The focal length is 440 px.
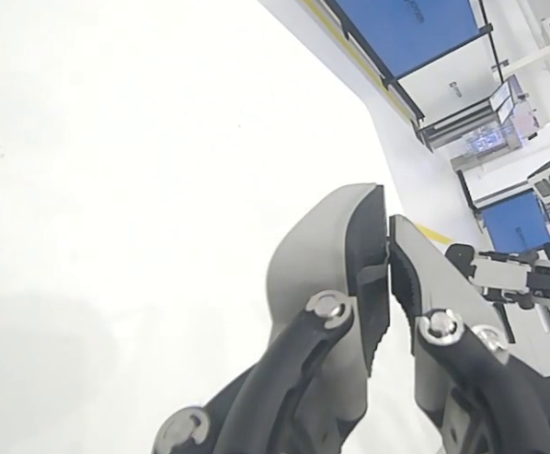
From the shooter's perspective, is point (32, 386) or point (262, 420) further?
point (32, 386)

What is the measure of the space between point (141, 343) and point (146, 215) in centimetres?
7.7

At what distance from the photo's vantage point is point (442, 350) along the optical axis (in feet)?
0.260

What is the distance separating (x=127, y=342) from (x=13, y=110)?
12.8 cm

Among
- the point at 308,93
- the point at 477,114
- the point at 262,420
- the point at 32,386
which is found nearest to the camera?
the point at 262,420

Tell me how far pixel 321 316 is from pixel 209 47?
366 mm

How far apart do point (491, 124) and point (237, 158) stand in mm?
3621

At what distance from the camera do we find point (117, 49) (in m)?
0.311

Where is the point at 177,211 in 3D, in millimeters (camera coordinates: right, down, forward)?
(-62, -11, 304)

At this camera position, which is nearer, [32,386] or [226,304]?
[32,386]

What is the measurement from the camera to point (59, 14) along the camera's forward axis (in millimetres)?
281

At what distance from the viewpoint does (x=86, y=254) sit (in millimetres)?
245

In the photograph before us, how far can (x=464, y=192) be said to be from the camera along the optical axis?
373.9cm

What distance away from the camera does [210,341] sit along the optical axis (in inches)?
11.28

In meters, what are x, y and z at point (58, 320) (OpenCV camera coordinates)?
(-0.095, 0.042, 0.222)

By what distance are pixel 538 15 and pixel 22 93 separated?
533.7cm

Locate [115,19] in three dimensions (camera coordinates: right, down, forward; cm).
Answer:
(-10.7, -14.3, 31.8)

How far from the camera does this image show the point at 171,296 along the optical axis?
0.905ft

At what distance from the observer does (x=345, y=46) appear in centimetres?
254.1

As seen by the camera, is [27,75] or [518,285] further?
[518,285]

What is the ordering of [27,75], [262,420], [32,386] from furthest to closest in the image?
[27,75] > [32,386] > [262,420]

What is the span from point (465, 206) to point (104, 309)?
13.015 feet

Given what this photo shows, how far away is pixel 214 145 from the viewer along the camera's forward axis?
360 mm
